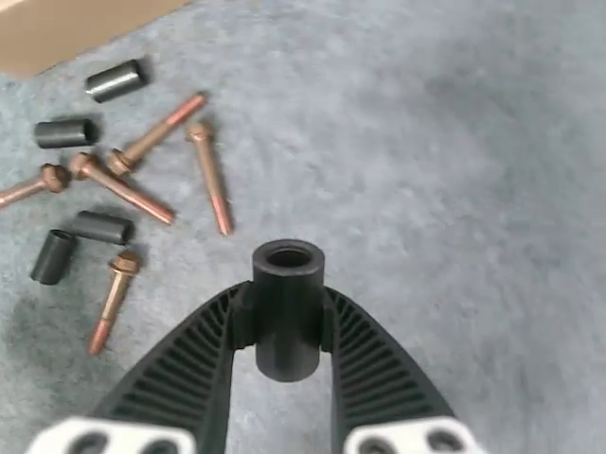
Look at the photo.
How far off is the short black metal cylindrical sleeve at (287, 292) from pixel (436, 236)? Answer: approx. 18.1 centimetres
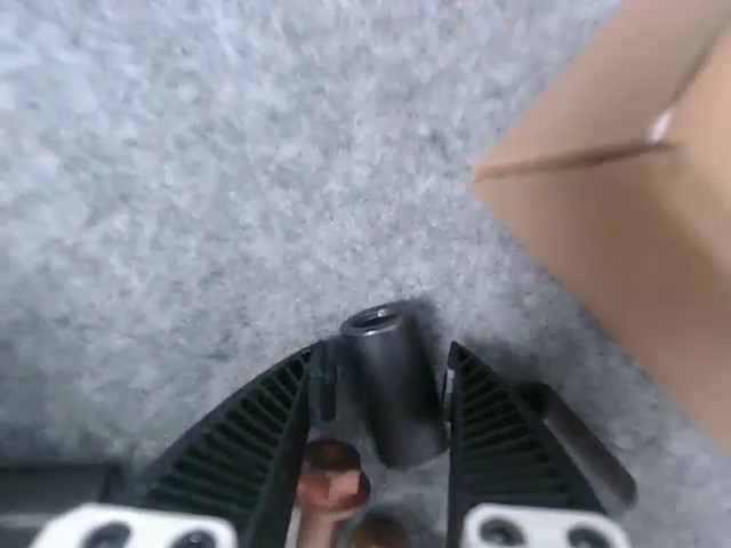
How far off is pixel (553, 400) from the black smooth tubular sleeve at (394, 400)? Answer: approx. 3.9 centimetres
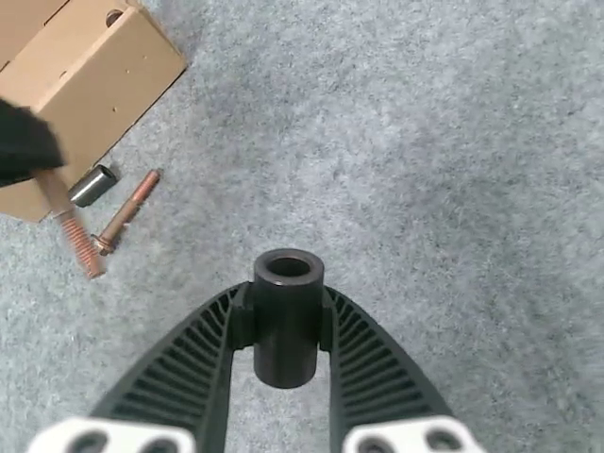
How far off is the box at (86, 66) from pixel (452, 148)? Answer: approx. 25.5 centimetres
